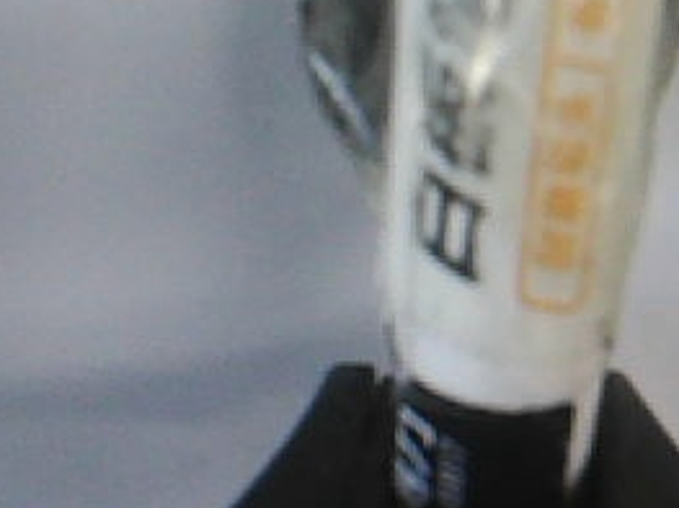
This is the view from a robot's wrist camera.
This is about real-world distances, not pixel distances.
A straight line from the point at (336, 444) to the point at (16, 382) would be five centimetres long.
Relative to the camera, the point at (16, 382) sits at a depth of fourteen centimetres.
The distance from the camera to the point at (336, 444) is ten centimetres.
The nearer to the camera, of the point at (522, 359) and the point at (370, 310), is the point at (522, 359).
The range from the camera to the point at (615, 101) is eight centimetres.
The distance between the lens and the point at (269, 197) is thirteen centimetres.
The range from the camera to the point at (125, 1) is twelve centimetres.
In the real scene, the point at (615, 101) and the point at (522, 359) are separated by two centimetres, point to point.
